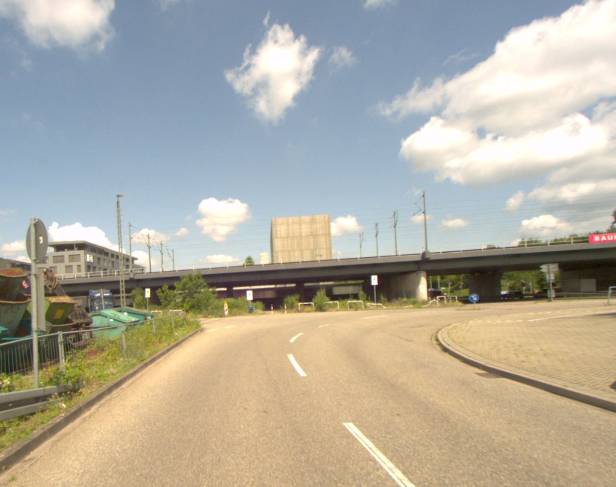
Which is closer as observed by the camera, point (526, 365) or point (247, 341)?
point (526, 365)

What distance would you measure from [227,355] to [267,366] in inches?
90.2

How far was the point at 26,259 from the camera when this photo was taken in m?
4.32

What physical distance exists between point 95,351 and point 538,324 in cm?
1615

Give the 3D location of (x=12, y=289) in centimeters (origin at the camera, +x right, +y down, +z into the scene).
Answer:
(-720, 101, 791)

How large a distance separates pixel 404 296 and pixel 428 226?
9912mm

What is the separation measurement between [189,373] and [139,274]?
53184mm

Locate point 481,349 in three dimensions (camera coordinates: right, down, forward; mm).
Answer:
(4428, 2850, 10955)

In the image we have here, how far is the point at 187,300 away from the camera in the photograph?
135 feet

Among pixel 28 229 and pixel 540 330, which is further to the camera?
pixel 540 330

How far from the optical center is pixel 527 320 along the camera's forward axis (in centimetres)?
1681

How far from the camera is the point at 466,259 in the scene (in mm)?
57648

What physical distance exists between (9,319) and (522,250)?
5841 centimetres

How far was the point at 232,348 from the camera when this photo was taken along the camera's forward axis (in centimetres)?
1194

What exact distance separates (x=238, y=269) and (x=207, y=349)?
144ft

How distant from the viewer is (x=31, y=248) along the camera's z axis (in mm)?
4349

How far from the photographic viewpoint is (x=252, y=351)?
11.4 m

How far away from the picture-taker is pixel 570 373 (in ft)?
25.2

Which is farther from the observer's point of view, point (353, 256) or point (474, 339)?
point (353, 256)

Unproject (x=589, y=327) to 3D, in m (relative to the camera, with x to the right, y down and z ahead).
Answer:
(8.36, 2.74, 13.59)

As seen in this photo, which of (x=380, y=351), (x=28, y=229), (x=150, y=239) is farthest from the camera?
(x=150, y=239)

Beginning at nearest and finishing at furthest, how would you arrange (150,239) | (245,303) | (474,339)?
(474,339) < (245,303) < (150,239)

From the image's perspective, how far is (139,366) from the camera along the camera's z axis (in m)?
8.24
